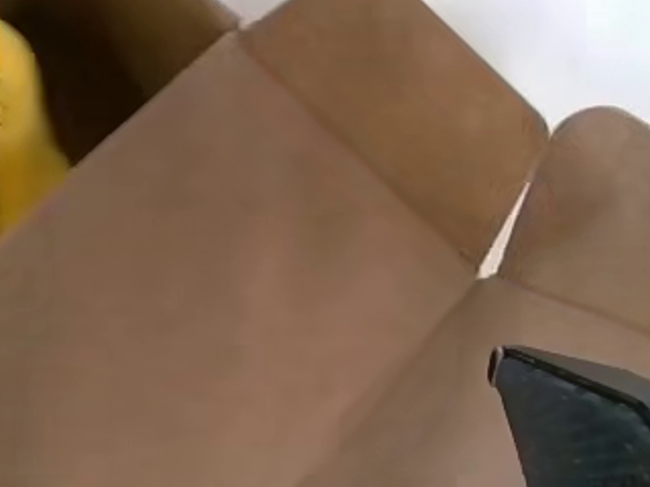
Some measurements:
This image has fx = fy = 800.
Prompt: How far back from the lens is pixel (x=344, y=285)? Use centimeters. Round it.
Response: Looks like 22 centimeters.

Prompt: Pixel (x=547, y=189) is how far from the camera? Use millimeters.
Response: About 237 millimeters.

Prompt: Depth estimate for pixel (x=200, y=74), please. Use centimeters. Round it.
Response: Roughly 21 centimeters.

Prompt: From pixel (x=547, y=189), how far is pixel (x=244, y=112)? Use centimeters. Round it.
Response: approx 9 centimeters

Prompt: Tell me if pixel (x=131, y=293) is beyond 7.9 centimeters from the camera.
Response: yep

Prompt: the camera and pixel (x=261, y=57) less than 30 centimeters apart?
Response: yep

